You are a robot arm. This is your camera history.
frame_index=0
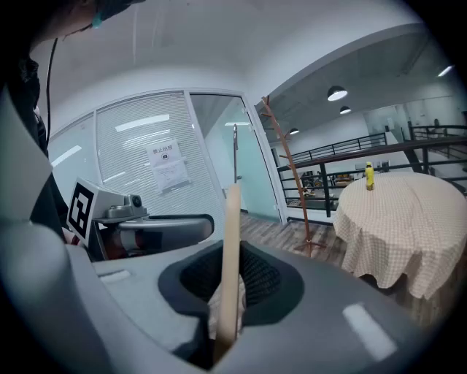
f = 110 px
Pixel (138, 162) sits 859 mm from the camera.
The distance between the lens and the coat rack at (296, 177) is 909 mm.
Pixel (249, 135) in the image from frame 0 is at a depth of 1808 mm.
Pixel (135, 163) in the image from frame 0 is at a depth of 845 mm.
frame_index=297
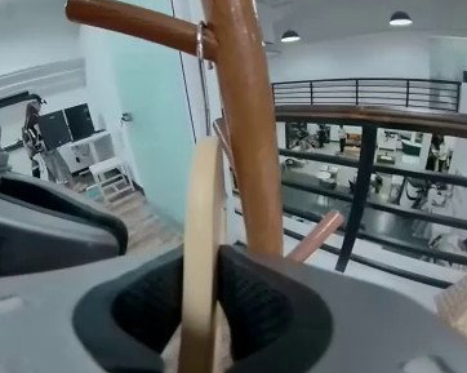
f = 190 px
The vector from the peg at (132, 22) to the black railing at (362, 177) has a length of 955 mm.
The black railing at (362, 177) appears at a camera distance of 795 mm.
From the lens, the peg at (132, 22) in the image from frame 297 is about 73 mm away.
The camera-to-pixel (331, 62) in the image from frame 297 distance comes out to 5128 mm.
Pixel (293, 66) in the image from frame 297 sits 5854 mm from the camera.
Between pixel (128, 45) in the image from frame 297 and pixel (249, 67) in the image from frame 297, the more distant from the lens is pixel (128, 45) in the image from frame 297.
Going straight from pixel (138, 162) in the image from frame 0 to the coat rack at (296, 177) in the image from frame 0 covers 1490 mm.
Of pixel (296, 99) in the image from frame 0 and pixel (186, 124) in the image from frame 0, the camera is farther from pixel (296, 99) in the image from frame 0.
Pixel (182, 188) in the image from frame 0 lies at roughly 1088 mm from the camera.
